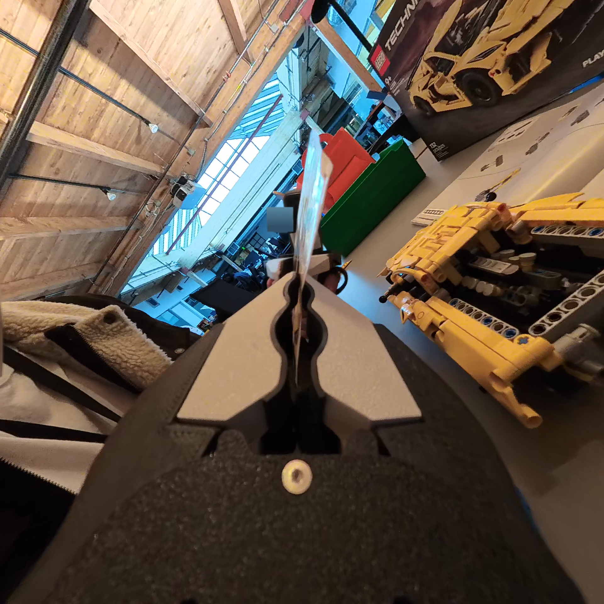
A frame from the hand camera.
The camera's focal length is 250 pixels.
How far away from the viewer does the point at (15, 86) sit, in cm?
The point at (15, 86) sits about 221.9cm away.
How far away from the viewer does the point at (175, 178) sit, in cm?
The point at (175, 178) sits about 483.1cm away.
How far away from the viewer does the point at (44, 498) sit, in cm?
The point at (44, 498) sits about 19.8cm away.
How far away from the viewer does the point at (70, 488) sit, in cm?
The point at (70, 488) sits about 22.2cm away.
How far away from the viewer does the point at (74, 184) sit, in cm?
The point at (74, 184) sits about 346.3cm away.
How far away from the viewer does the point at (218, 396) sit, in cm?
The point at (218, 396) sits about 6.9cm away.
